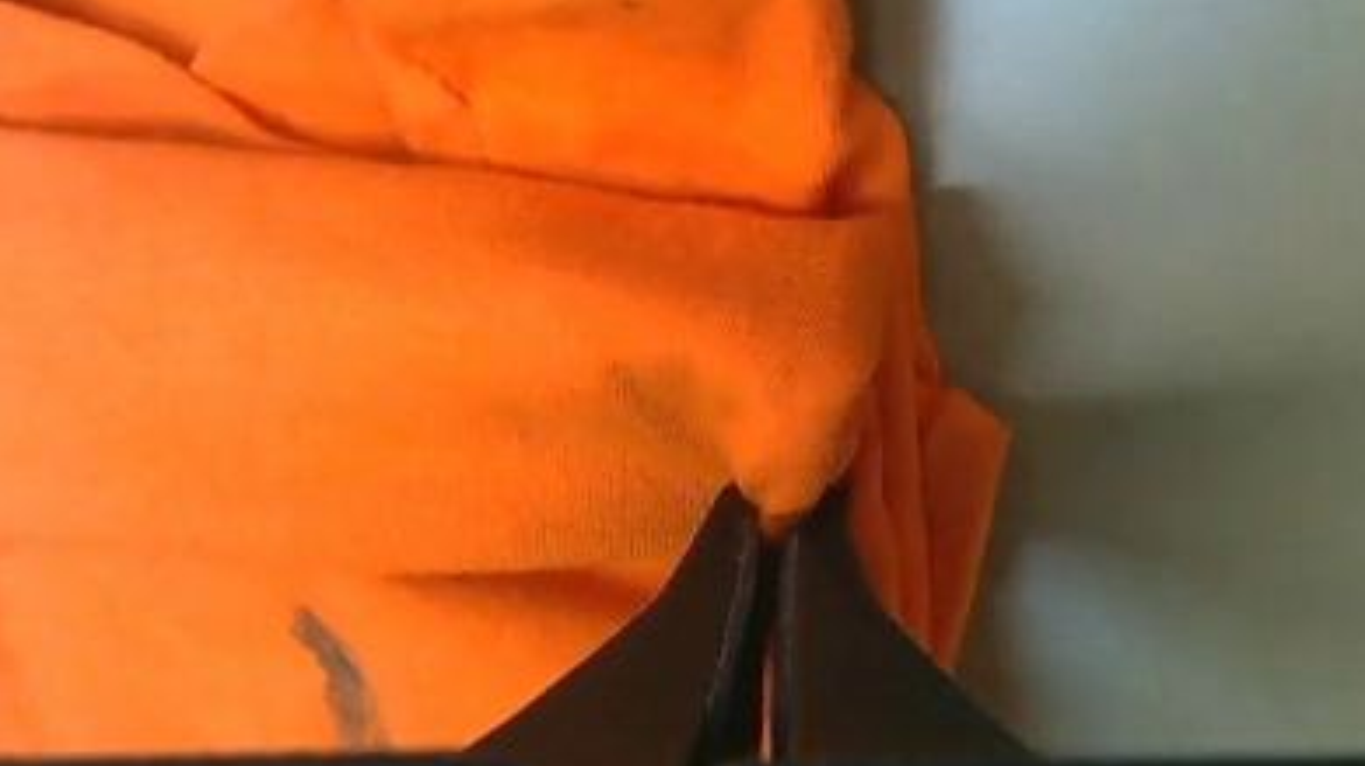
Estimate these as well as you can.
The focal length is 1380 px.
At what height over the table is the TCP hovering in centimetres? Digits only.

1.6

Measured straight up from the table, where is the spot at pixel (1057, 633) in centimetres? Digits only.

0.0

